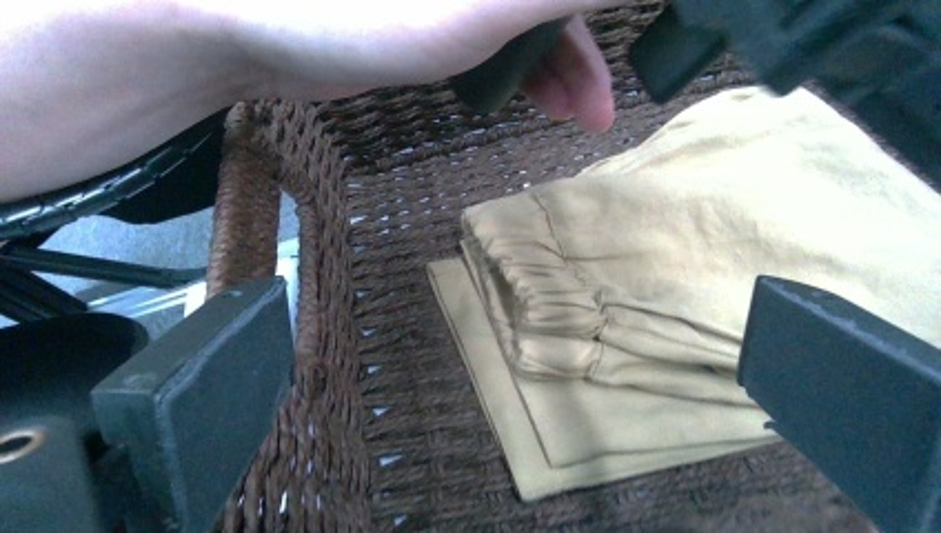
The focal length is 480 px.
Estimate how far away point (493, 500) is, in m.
0.199
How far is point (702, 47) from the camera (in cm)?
10.8
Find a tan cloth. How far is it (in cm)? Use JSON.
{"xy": [678, 276], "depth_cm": 22.8}
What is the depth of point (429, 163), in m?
0.319
